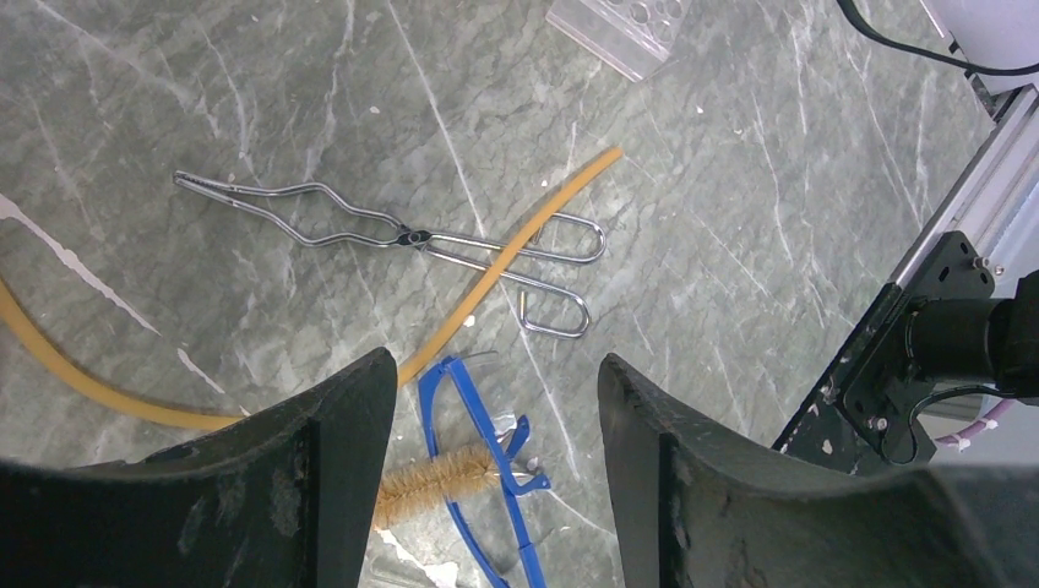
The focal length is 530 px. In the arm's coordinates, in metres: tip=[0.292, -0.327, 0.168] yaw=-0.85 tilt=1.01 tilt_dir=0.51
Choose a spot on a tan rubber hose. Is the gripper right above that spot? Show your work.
Tan rubber hose: at (128, 404)
Spot straight below the gripper: (415, 351)
Gap right in the image ≈ -0.136 m
Gap up in the image ≈ -0.028 m
Image right, in the arm's axes = (cos(yaw), sin(yaw)) = (cos(-0.85), sin(-0.85)) = (0.660, -0.751)
Image up, in the arm's axes = (-sin(yaw), cos(yaw)) = (0.751, 0.660)
Move = gap right · image right + gap up · image up = -0.136 · (0.660, -0.751) + (-0.028) · (0.751, 0.660) = (-0.111, 0.084) m
Target = tip + move = (0.292, -0.327) + (-0.111, 0.084) = (0.181, -0.243) m
Distance to move = √((-0.111)² + 0.084²) = 0.139 m
Lined up (within 0.02 m)? 0.139 ≥ 0.02, so no
